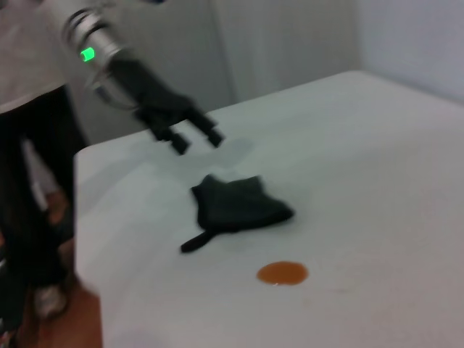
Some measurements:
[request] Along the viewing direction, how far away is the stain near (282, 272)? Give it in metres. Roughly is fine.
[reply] Roughly 0.43 metres
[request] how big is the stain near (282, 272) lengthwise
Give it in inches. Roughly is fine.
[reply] Roughly 2 inches
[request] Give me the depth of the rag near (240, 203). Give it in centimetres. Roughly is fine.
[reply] Roughly 52 centimetres
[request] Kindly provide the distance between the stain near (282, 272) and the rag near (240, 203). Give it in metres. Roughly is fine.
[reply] Roughly 0.12 metres
